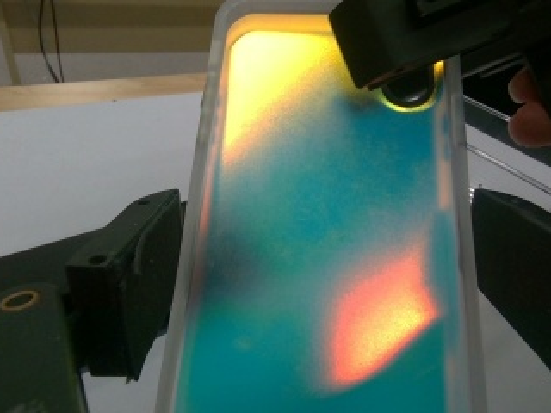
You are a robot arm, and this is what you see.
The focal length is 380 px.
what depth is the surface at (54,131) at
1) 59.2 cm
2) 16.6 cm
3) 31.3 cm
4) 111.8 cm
3
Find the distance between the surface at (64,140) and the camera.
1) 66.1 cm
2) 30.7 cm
2
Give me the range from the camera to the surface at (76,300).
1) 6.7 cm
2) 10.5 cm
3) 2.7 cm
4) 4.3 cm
1
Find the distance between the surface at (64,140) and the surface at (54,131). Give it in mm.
16 mm
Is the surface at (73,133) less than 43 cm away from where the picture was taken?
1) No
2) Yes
2
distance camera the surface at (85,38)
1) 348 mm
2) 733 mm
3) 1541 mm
3
